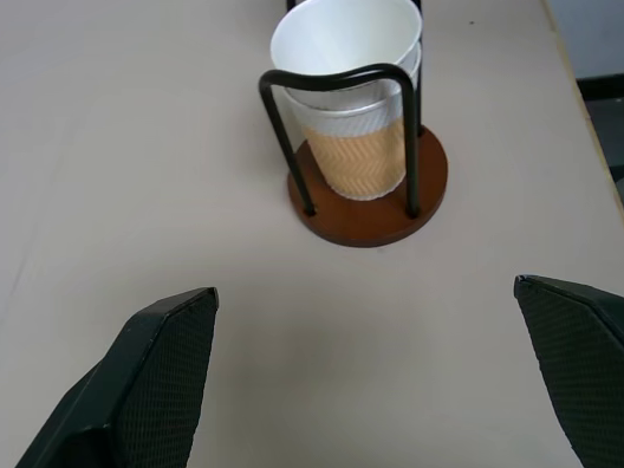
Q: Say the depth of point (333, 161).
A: 25.1 cm
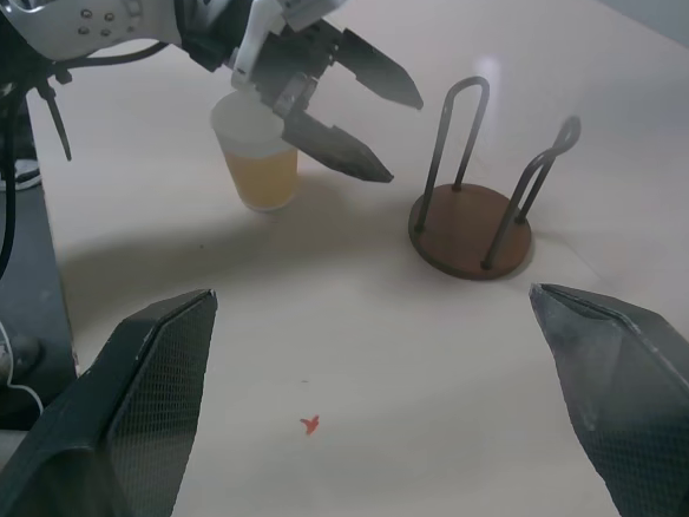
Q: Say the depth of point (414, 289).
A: 36.7 cm
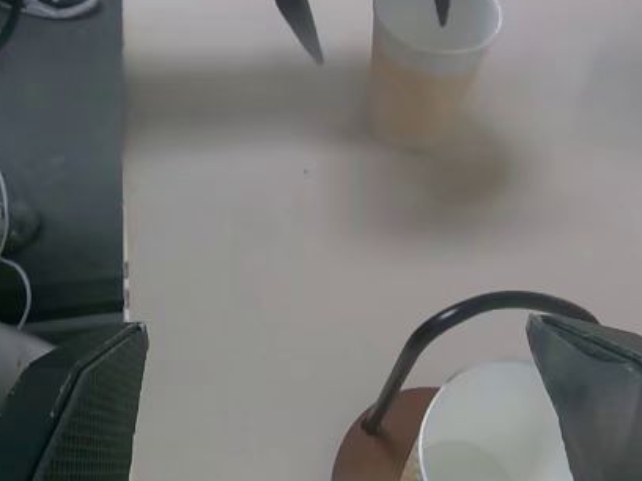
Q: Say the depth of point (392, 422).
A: 30.7 cm
